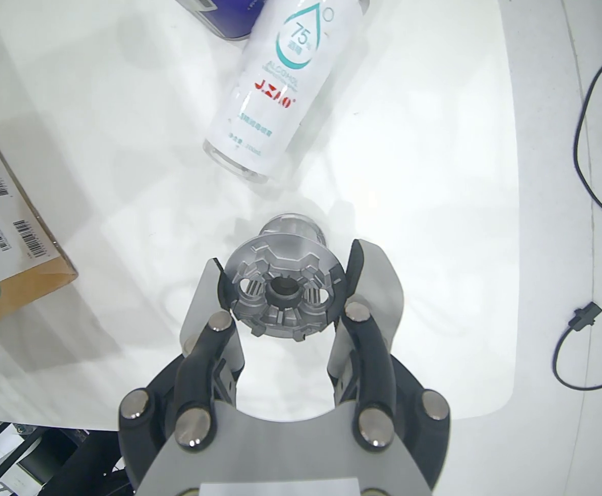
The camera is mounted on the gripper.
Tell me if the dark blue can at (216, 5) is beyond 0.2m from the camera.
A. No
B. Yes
A.
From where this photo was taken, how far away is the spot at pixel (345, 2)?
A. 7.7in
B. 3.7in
B.
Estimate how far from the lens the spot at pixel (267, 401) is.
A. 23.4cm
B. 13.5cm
A.
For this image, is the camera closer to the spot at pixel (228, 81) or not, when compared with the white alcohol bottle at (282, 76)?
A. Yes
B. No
B.
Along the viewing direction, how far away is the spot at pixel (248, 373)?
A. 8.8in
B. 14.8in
A.
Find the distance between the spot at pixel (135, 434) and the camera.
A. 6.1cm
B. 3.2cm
A.
